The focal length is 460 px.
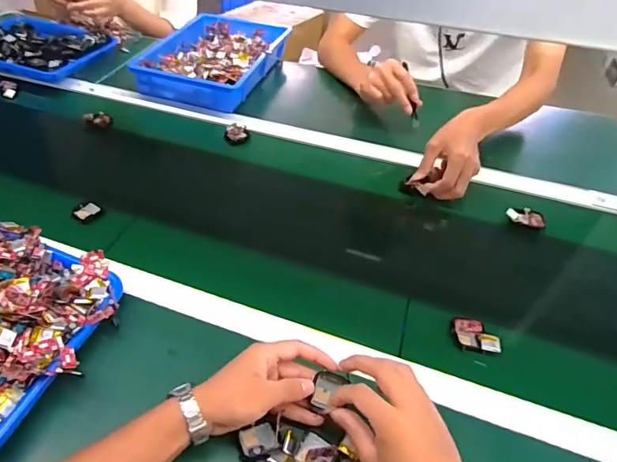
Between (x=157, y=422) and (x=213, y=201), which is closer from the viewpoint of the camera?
(x=157, y=422)

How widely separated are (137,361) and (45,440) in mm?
130

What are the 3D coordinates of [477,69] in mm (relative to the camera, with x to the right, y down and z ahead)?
(352, -350, 1108)

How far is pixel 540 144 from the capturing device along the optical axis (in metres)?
1.337

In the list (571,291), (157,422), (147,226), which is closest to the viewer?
(157,422)

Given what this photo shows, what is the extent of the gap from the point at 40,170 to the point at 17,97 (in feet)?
0.545

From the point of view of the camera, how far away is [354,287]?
642 millimetres

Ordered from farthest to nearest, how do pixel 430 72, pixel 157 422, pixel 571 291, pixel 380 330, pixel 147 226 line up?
pixel 430 72 → pixel 571 291 → pixel 147 226 → pixel 380 330 → pixel 157 422

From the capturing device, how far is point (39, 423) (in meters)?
0.435

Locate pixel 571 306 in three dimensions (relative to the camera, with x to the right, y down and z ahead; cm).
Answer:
(47.6, 14.3, 97.9)

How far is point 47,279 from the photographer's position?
506 mm

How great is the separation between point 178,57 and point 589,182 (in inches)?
41.06

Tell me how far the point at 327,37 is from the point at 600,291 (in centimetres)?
74.1

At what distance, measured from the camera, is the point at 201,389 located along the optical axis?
426mm

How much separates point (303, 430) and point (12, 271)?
1.186 feet

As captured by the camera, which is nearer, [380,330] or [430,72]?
[380,330]

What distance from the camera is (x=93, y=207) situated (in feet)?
2.141

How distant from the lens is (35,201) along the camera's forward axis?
2.845 feet

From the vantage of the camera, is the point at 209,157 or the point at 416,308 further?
the point at 209,157

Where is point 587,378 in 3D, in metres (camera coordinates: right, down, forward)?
(0.514, 0.282, 1.000)

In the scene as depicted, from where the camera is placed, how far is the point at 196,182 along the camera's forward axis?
801mm

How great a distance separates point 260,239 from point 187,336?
321 millimetres

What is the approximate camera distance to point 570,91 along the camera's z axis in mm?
2605
